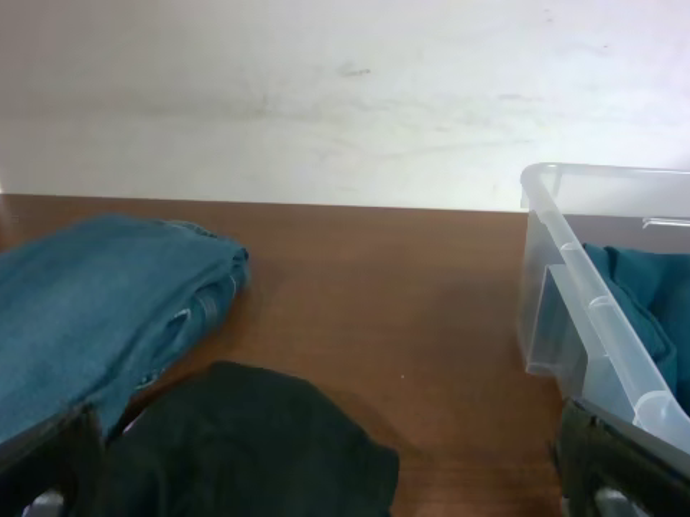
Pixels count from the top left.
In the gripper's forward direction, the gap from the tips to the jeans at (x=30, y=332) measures 180 millimeters.
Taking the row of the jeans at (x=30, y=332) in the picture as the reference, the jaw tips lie below it.
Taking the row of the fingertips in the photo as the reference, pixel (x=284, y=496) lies below it.
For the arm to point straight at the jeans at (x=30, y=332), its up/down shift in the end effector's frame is 104 millimeters down.
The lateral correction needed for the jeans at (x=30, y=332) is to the left.
